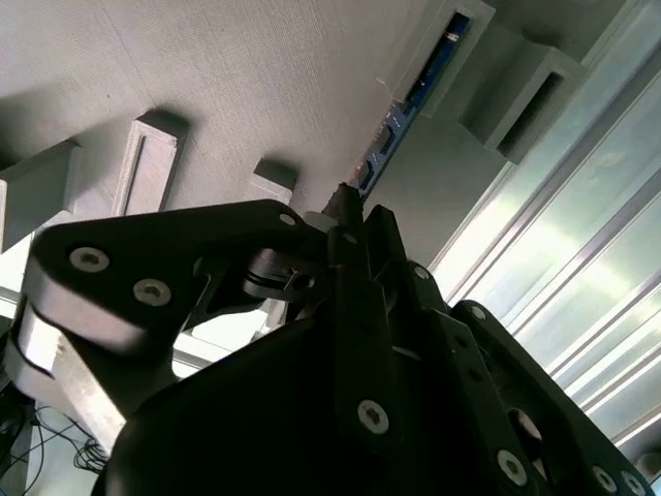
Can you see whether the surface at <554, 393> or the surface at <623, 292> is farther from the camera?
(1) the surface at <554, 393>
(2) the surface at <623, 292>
(2) the surface at <623, 292>
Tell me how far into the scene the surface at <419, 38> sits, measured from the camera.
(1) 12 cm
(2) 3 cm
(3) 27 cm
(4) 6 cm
(1) 12 cm
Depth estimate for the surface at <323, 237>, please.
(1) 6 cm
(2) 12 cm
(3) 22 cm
(2) 12 cm
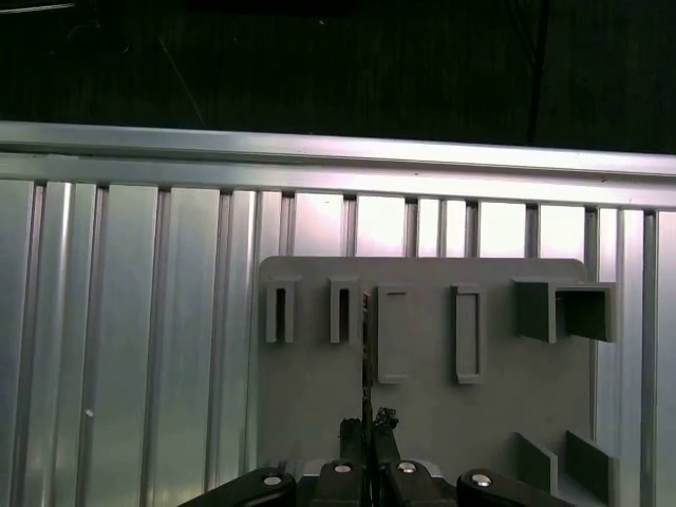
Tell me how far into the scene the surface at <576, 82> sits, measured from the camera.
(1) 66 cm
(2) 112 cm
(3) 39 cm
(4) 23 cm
(2) 112 cm
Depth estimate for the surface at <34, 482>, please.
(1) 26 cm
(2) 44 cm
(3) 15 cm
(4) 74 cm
(1) 26 cm
